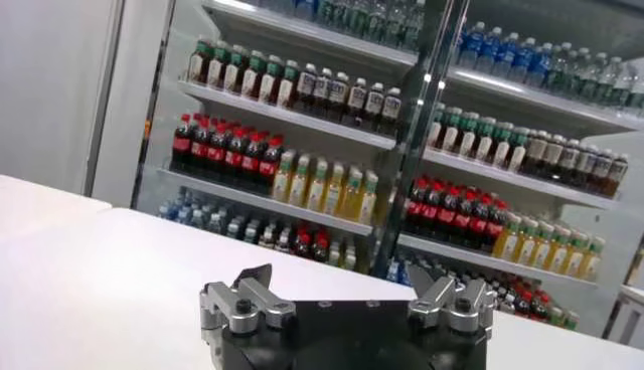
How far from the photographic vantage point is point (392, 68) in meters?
1.43

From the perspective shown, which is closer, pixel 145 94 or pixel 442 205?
pixel 442 205

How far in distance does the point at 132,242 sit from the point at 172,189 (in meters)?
1.18

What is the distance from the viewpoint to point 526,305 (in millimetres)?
1372

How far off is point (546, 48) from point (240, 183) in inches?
53.52

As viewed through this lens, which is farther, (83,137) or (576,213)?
(83,137)

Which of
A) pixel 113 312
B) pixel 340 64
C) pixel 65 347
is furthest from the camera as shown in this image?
pixel 340 64

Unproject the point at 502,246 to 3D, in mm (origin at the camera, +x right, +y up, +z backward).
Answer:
(748, -234, -1369)

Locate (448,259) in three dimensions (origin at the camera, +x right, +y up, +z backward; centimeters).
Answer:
(60.4, -33.3, -158.6)

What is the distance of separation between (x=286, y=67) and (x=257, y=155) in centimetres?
36.6

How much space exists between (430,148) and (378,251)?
473 mm

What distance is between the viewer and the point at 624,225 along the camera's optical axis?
133.8cm

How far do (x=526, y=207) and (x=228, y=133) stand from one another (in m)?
1.50

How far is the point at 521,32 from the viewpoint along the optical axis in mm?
1502

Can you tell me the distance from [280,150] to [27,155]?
168.4 cm

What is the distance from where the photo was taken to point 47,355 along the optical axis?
281 millimetres

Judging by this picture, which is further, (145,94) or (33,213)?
(145,94)

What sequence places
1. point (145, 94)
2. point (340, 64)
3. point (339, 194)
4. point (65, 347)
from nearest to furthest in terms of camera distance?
point (65, 347) → point (339, 194) → point (340, 64) → point (145, 94)

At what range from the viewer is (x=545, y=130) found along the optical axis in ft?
5.34

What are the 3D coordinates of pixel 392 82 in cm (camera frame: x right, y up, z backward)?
(32.8, 49.8, -153.8)

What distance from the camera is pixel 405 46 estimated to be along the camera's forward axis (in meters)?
1.34

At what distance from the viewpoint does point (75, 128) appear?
75.97 inches

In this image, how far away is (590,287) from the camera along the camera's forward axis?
1350 millimetres
